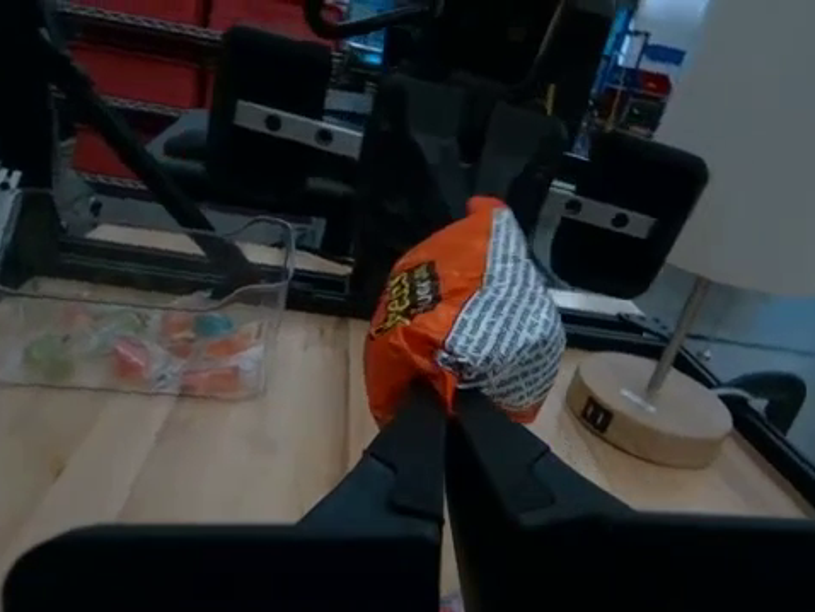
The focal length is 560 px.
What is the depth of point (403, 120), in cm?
19.1
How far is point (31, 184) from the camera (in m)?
0.541
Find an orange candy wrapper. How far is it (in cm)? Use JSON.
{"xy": [466, 329], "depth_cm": 10.5}
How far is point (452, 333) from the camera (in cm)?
10.4
